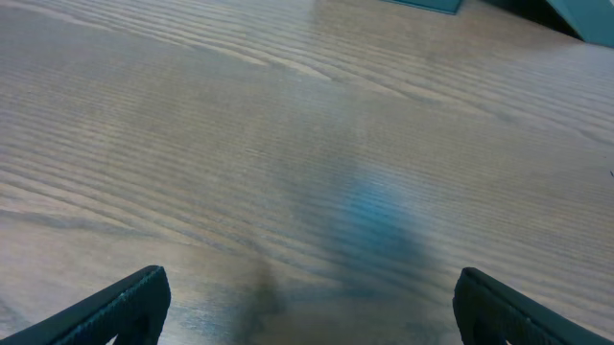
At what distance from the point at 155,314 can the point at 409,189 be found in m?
0.191

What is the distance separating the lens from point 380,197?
0.228 meters

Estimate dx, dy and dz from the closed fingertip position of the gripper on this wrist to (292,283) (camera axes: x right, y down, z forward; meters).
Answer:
(-0.010, 0.033, 0.094)

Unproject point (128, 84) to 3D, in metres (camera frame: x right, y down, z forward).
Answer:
(-0.155, -0.075, 0.263)

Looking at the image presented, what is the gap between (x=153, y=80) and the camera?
0.270m

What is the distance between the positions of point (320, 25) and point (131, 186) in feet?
0.830

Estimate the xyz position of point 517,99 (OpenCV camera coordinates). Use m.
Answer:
(0.207, -0.074, 0.308)

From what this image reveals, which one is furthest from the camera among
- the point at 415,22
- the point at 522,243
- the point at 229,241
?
the point at 415,22

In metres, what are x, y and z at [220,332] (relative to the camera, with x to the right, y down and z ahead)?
(-0.049, 0.088, 0.171)

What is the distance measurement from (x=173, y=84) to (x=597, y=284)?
0.353 m

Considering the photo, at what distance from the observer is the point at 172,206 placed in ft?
0.682

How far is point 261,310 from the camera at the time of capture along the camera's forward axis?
0.179 metres

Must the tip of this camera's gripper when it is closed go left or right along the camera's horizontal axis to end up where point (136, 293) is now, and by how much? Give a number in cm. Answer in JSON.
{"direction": "left", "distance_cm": 4.3}

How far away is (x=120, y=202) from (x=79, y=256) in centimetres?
3.9

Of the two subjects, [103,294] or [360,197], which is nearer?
[103,294]

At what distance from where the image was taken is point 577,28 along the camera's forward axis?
374mm

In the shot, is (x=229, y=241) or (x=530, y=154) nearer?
(x=229, y=241)

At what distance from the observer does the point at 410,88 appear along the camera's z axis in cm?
29.9

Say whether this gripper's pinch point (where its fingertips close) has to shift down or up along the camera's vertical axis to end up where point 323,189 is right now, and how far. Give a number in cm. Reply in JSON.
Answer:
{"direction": "up", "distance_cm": 2.2}

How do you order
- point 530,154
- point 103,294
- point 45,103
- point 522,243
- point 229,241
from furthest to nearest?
1. point 530,154
2. point 45,103
3. point 522,243
4. point 229,241
5. point 103,294

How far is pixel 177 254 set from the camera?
0.191m

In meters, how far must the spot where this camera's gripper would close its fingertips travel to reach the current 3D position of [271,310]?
0.098

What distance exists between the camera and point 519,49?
357 millimetres

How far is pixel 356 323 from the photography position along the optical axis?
0.591 ft

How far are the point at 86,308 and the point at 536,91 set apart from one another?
0.394 meters

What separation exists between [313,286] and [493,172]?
0.576 ft

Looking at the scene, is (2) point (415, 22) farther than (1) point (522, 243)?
Yes
